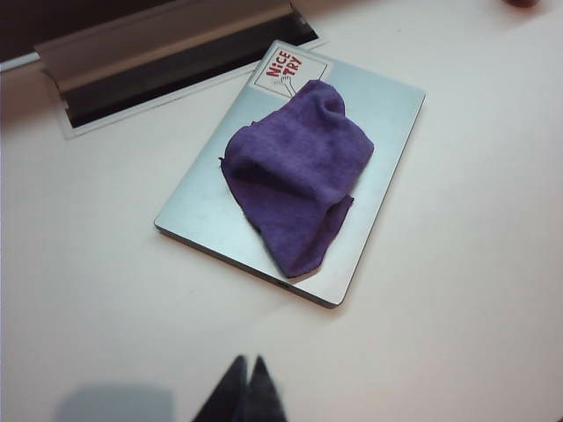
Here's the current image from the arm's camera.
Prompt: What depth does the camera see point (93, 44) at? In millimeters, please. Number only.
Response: 546

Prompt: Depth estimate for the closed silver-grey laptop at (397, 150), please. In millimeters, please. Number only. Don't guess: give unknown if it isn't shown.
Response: 498

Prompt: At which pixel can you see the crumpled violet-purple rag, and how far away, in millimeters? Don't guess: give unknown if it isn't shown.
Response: (297, 176), 407 mm

